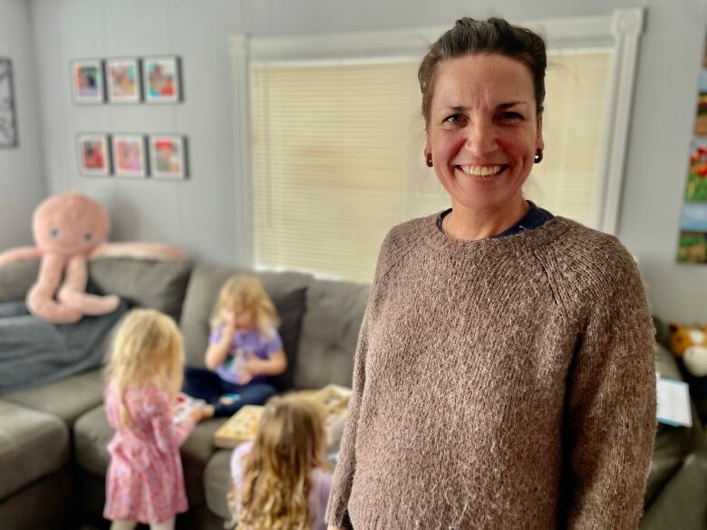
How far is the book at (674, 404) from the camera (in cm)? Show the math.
Opposite edges: (674, 379), (674, 426)
Physical size ≈ 14.1 cm
Apparent size = 426 − 379 = 47 px
Focal length ≈ 580 px
Distance = focal length × physical size / apparent size = 580 × 14.1 / 47 = 174.0 cm
